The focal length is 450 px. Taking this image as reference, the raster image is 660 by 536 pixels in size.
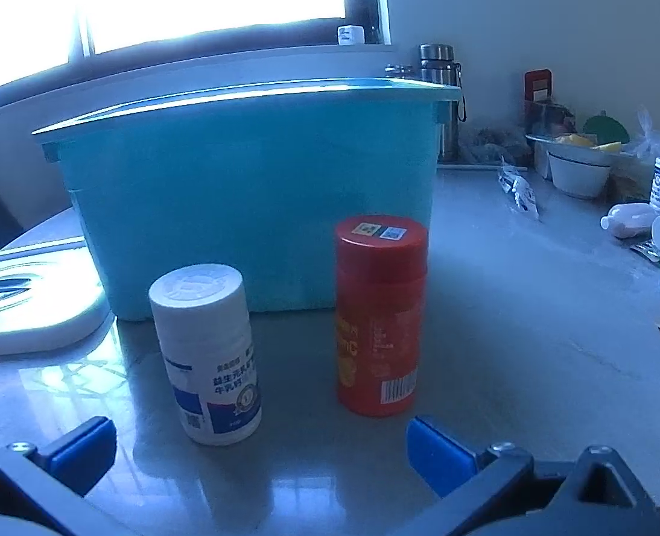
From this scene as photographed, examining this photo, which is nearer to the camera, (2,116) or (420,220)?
(420,220)

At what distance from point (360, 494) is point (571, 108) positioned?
0.929 metres

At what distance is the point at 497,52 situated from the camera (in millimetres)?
789

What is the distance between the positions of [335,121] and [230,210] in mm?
91

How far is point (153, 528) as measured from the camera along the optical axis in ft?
0.561

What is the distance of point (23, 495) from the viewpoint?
0.182ft

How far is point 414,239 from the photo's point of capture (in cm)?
20.6

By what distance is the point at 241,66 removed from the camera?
815 mm

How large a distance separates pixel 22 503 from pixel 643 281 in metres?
0.502

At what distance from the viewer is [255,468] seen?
0.209m

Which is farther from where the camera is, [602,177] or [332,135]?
[602,177]

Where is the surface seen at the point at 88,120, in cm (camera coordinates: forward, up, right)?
(24.6, 9.8, -14.9)

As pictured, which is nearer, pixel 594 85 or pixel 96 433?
pixel 96 433

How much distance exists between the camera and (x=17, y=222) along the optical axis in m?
0.928

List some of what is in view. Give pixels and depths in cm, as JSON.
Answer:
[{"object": "upright orange-red canister", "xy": [381, 325], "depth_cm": 21.5}, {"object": "white pill bottle", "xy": [209, 355], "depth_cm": 19.4}]

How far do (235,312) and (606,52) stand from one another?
100.9 centimetres

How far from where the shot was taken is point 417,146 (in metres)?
0.288

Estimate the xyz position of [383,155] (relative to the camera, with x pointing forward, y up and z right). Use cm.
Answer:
(28.7, 7.4, 3.6)
